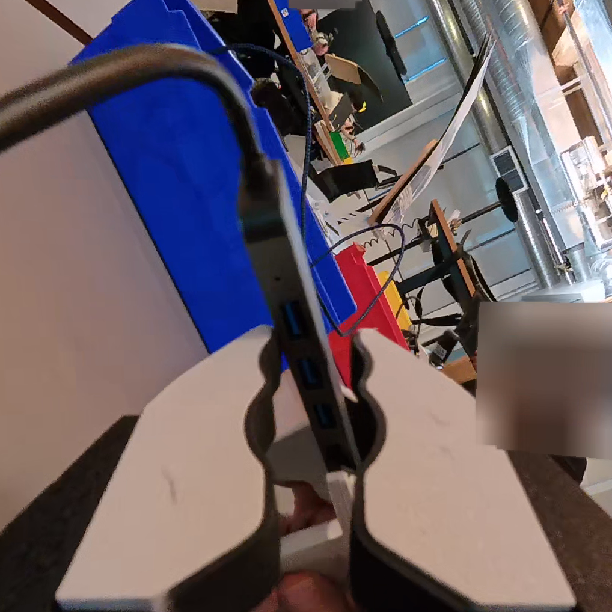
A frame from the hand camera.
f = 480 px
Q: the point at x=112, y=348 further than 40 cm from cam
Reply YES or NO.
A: NO
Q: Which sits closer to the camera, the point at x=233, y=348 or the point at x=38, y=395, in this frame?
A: The point at x=233, y=348.
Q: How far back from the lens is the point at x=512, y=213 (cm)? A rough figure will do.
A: About 420 cm from the camera.
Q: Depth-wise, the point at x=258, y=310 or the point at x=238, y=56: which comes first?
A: The closer one is the point at x=258, y=310.
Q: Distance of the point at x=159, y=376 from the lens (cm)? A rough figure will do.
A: Close to 31 cm.
